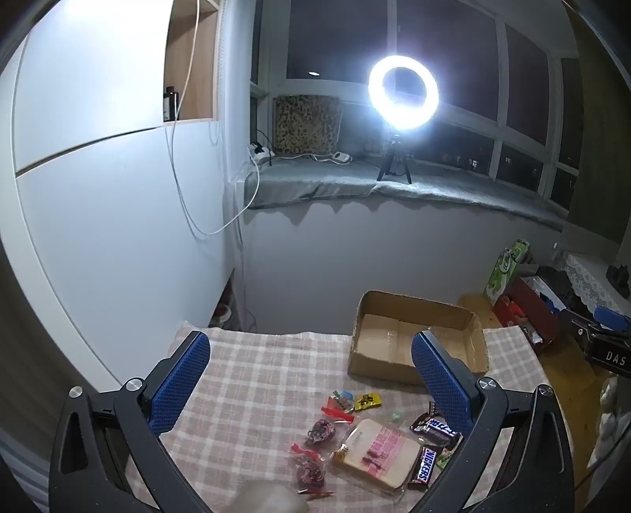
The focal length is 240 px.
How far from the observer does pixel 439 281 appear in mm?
898

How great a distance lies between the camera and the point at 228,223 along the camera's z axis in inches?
29.84

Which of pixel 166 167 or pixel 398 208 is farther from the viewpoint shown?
pixel 398 208

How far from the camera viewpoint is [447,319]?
0.46m

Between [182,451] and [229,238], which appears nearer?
[182,451]

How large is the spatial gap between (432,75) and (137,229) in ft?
3.15

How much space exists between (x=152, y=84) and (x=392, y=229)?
778mm

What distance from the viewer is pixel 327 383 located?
1.210ft

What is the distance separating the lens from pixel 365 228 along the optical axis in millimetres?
786

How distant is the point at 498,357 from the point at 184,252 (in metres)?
0.73

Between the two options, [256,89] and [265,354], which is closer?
[265,354]

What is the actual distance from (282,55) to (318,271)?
1234 mm

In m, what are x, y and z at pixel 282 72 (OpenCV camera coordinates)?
(-0.163, -1.075, 1.065)

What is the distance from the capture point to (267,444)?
0.27 m

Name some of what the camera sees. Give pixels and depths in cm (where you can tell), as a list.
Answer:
- tripod [396,156]: 80.3 cm
- empty shallow cardboard box [417,308]: 46.7 cm
- white cabinet wall [98,197]
- yellow packet [367,401]: 33.4 cm
- wrapped bread slice [378,453]: 23.3 cm
- checked tablecloth [256,379]: 36.9 cm

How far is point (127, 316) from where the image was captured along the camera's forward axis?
28.5 centimetres

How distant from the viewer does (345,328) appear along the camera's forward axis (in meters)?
1.03

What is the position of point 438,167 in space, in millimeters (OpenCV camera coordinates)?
(778, -574, 1254)
